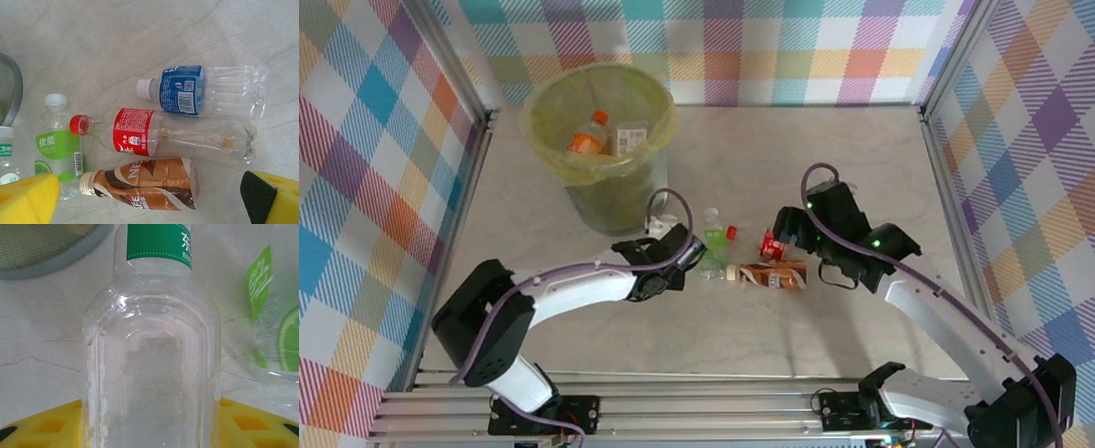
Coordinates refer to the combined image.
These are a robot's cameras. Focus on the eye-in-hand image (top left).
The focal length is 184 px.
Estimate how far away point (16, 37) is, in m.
0.402
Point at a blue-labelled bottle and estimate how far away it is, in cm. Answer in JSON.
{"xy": [205, 91], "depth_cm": 21.0}
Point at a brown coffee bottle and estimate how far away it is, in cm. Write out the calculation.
Pixel: (145, 184)
Edges: (139, 161), (139, 208)
Span in pixels = 208 - 161 = 47 px
Physical span ≈ 5.5 cm
Depth = focal length × physical span / span in pixels = 184 × 5.5 / 47 = 21.5 cm
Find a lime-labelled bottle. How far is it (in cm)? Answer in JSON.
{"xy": [57, 149], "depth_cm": 25.6}
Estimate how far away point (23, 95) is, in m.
0.363
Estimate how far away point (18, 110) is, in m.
0.360
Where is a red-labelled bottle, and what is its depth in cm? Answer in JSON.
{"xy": [177, 137], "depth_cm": 24.3}
